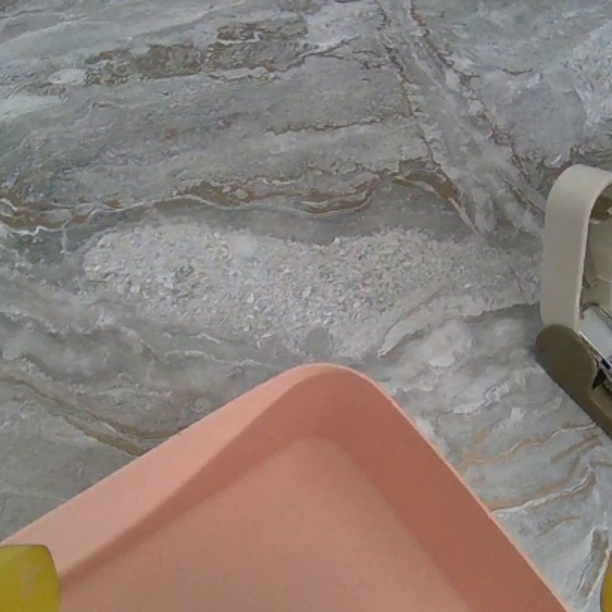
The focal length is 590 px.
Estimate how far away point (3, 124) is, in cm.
26.9
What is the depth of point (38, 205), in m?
0.248
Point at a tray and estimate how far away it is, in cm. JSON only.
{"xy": [433, 491], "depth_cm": 17.1}
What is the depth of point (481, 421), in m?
0.217
